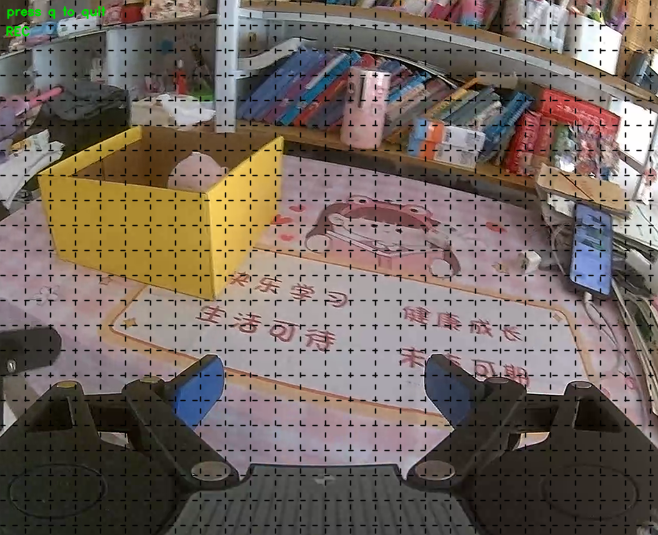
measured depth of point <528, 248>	56 cm
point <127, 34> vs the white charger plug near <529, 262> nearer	the white charger plug near <529, 262>
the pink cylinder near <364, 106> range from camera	70 cm
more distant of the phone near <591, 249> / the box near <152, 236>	the phone
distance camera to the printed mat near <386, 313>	40 cm
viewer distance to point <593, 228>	49 cm
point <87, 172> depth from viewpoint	42 cm
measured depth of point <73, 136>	72 cm
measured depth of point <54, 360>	28 cm
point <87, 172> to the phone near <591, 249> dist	73 cm
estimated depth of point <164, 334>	33 cm
